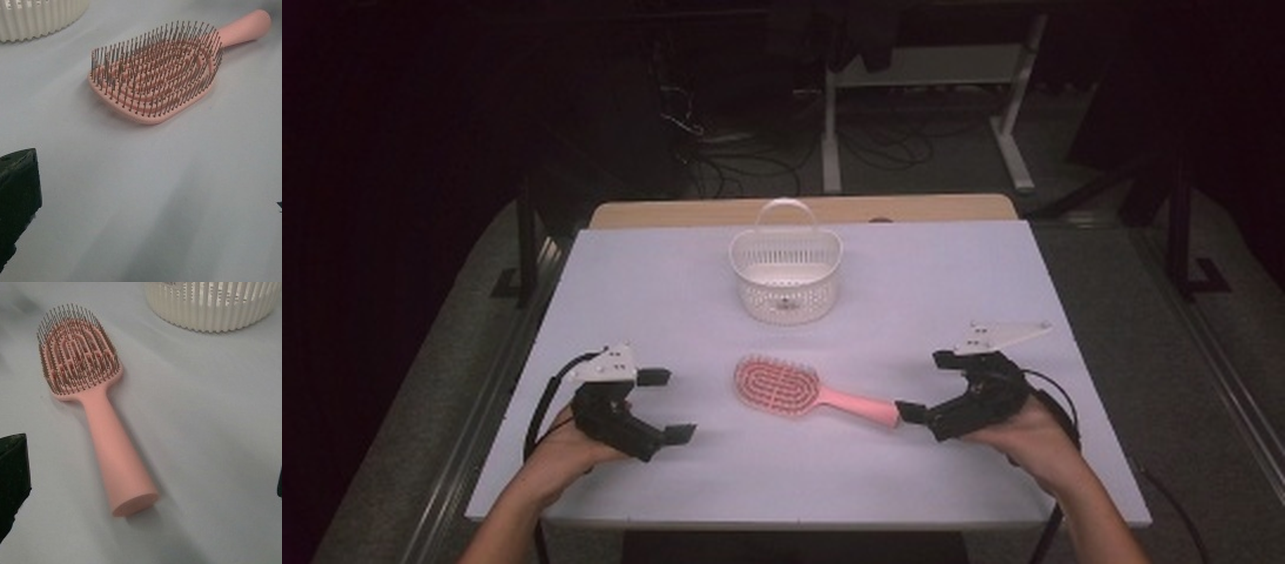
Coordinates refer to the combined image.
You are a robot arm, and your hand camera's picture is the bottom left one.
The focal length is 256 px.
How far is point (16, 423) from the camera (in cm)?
23.0
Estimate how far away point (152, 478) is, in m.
0.178
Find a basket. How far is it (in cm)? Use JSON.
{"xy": [214, 302], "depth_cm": 23.0}
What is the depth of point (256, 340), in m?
0.245
